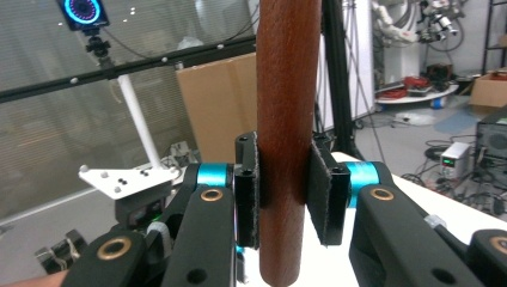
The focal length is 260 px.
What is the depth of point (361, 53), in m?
2.315
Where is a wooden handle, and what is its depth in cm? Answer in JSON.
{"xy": [287, 35], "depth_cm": 7.7}
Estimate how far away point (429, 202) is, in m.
0.495
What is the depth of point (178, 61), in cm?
108.3
